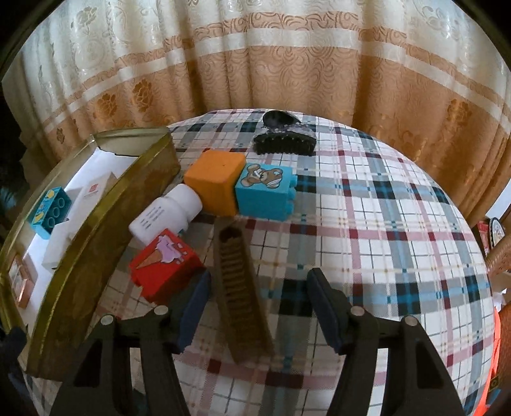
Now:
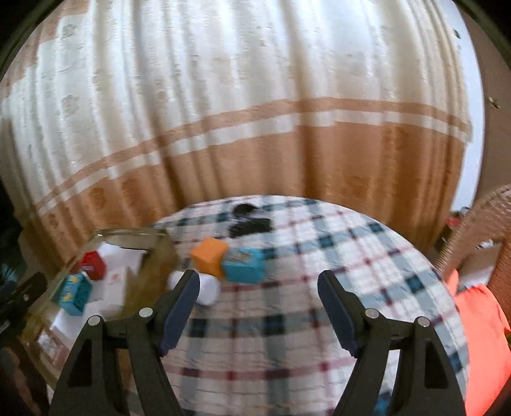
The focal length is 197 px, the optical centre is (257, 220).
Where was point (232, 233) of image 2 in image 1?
[258, 145]
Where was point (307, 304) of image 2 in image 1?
[351, 275]
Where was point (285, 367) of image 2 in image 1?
[298, 371]
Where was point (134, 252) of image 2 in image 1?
[126, 159]
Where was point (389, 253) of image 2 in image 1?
[453, 234]
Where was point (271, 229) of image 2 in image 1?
[313, 153]
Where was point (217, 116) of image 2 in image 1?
[262, 14]
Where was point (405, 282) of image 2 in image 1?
[465, 281]
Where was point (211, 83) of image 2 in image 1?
out of view
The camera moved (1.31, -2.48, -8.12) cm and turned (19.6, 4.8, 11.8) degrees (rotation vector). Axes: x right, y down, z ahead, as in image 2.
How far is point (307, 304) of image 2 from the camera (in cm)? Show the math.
Match in image 1: (351, 275)
Lens distortion: too large to triangulate
Estimated depth ≈ 18.9 cm
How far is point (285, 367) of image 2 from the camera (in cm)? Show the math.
Match in image 1: (298, 371)
Lens distortion: too large to triangulate
Estimated depth ≈ 13.7 cm
